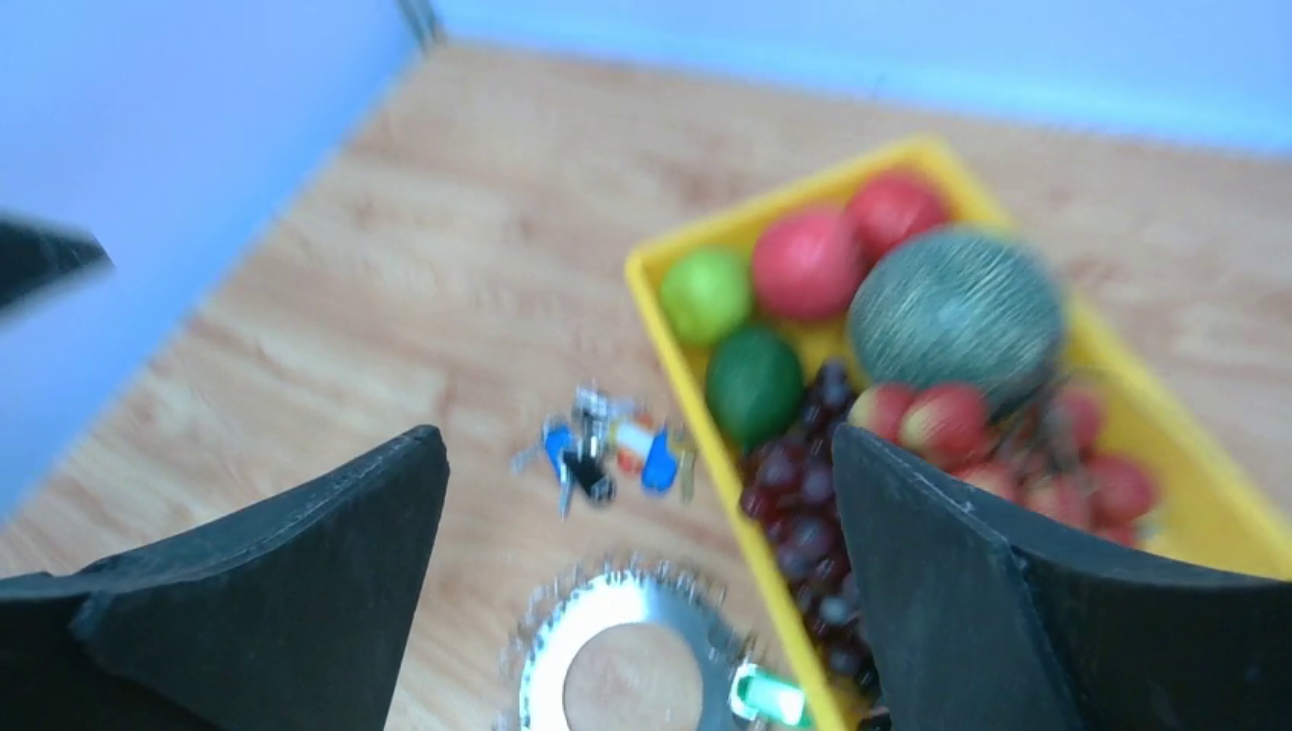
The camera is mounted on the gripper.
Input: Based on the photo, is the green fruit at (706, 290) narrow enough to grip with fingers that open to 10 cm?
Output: yes
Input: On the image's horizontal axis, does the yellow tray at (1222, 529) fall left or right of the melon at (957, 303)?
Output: right
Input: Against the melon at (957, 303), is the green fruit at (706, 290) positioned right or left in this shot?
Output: left
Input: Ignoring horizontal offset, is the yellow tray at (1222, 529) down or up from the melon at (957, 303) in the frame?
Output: down
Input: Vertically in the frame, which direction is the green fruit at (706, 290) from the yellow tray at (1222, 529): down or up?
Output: up
